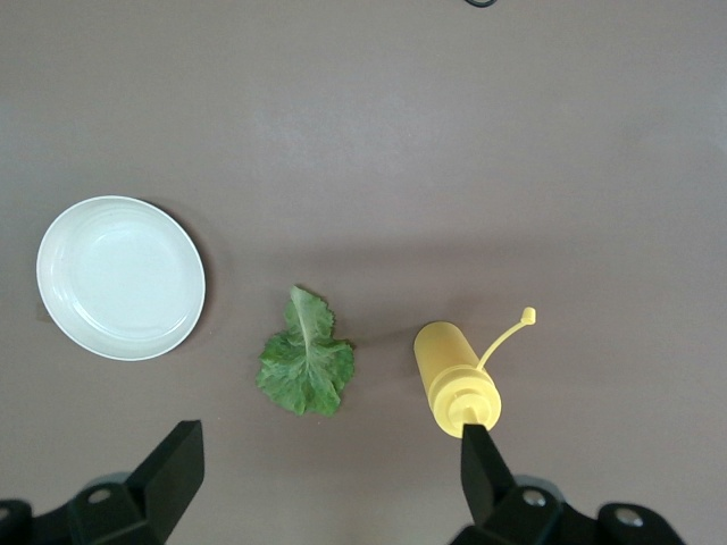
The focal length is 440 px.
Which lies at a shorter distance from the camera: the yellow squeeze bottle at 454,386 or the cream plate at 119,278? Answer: The yellow squeeze bottle.
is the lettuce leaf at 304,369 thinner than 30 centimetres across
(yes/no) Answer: Yes.
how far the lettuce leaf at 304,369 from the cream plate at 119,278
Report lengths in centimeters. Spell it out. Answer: Twenty-five centimetres.
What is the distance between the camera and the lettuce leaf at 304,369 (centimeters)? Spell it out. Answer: Fifty-four centimetres.
